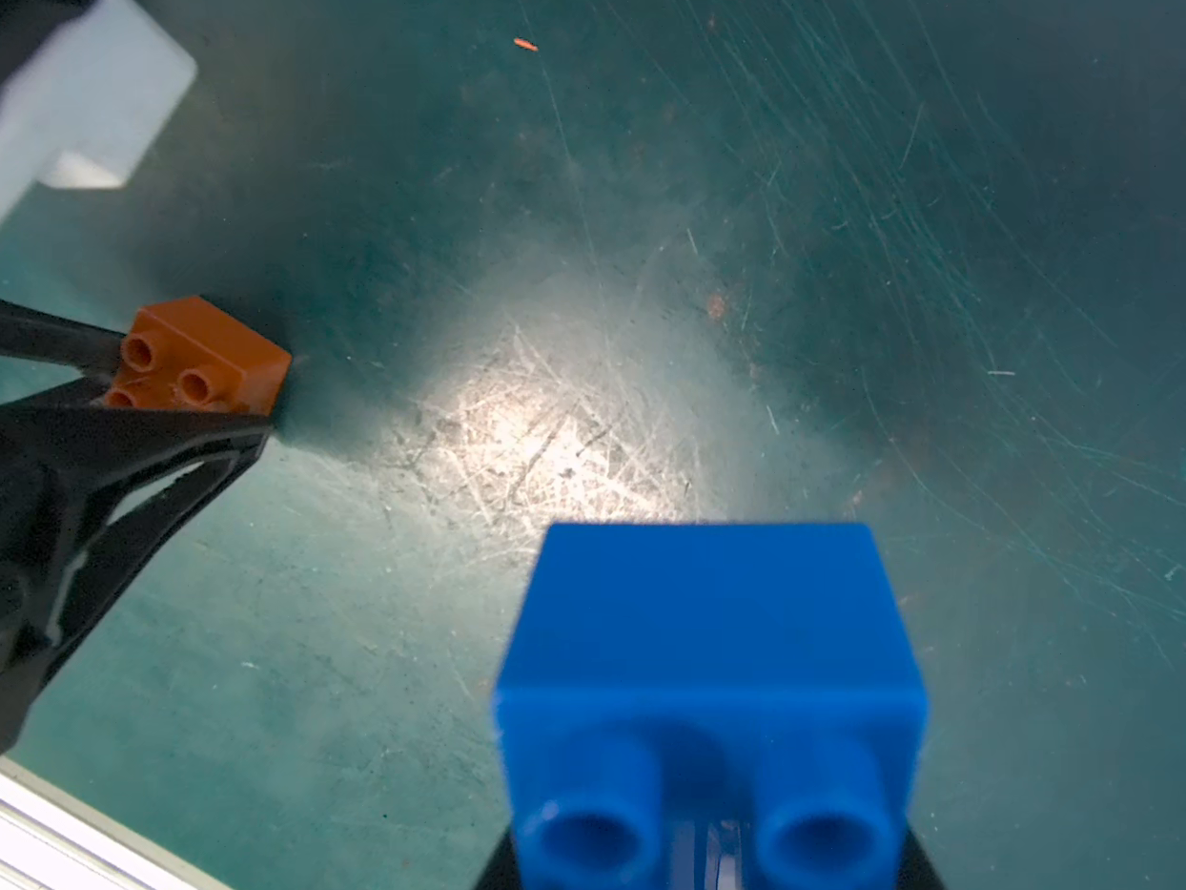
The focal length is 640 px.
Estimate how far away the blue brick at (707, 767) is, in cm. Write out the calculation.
Real span ≈ 4.0 cm
Edge pixels: (504, 767), (913, 767)
Span in the image = 913 - 504 = 409 px
Depth = focal length · real span / span in the image = 640 · 4.0 / 409 = 6.3 cm
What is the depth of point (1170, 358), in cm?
17.1
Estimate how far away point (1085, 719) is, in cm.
20.3
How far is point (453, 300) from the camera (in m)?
0.181
